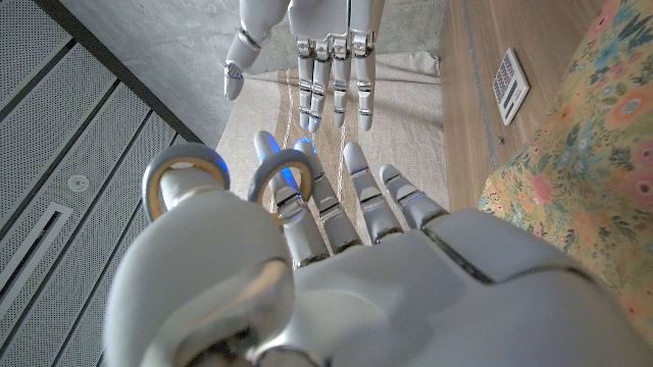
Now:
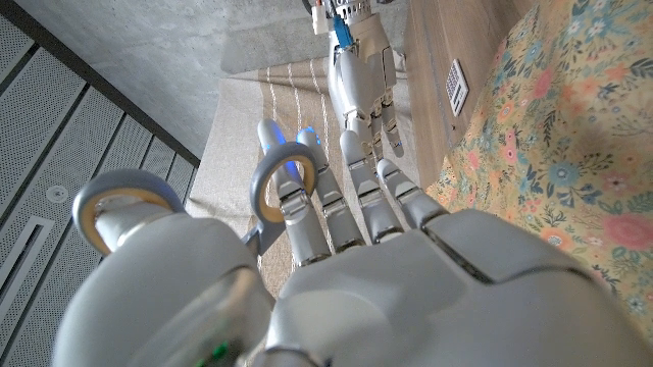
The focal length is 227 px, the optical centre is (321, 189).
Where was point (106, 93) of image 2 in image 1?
[135, 89]
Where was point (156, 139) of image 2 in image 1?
[179, 137]
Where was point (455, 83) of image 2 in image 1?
[508, 79]
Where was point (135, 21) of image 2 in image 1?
[161, 19]
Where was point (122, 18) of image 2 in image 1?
[150, 16]
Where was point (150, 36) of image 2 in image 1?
[175, 34]
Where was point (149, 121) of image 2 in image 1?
[174, 119]
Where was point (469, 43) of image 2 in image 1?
[535, 23]
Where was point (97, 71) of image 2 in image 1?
[128, 68]
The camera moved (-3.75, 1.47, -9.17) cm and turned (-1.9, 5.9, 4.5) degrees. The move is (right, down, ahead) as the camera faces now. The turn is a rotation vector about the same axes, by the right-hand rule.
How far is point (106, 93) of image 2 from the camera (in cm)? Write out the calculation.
Match in image 1: (135, 89)
Lens distortion: small, but non-square pixels can throw off triangulation
Depth by eye ≈ 121.7 cm
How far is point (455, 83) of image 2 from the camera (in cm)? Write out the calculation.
Match in image 1: (508, 79)
Lens distortion: small, but non-square pixels can throw off triangulation
Depth by eye ≈ 42.5 cm
